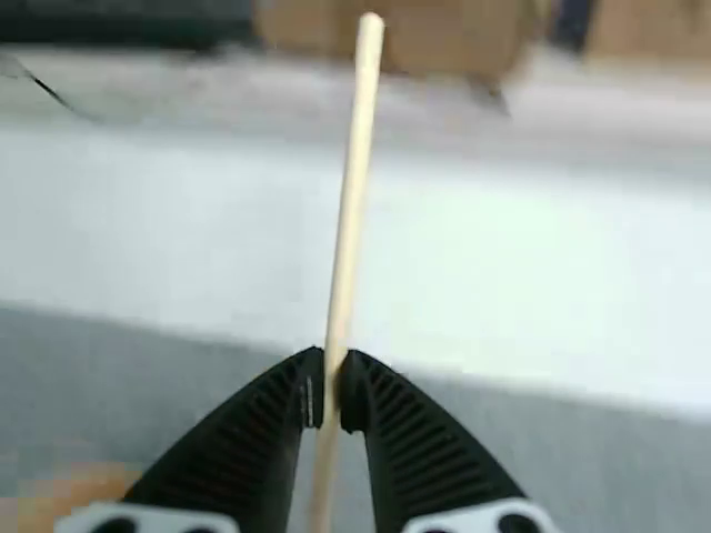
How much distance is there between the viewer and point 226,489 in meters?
0.081

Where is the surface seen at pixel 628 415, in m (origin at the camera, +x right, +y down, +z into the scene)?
(0.242, 0.140, 0.471)

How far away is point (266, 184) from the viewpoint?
0.411 metres

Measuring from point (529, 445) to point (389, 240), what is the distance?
21.9 cm

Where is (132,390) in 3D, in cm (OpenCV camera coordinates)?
(-23.0, 12.0, 48.8)

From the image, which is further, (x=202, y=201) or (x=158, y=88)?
(x=202, y=201)

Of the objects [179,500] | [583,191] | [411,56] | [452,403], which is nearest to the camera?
[179,500]

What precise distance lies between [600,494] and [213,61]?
1.452 feet

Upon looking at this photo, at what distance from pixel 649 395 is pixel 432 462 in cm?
46.3

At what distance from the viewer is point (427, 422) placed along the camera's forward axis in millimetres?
102

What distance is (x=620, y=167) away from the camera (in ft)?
1.183

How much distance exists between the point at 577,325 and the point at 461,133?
208 mm

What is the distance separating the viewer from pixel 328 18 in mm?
313

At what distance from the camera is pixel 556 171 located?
0.367 m

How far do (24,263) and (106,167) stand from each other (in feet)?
0.573

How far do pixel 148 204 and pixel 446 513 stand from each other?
0.431m

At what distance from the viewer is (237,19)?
1.128 feet

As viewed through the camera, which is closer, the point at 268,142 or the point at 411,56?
the point at 411,56

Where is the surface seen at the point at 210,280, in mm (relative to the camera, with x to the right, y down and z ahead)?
(-153, 13, 481)

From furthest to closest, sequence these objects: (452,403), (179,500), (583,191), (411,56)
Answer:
1. (452,403)
2. (583,191)
3. (411,56)
4. (179,500)

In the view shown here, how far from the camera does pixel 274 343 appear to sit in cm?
51.1

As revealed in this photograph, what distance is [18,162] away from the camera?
1.465 ft

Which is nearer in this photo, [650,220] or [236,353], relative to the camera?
[650,220]
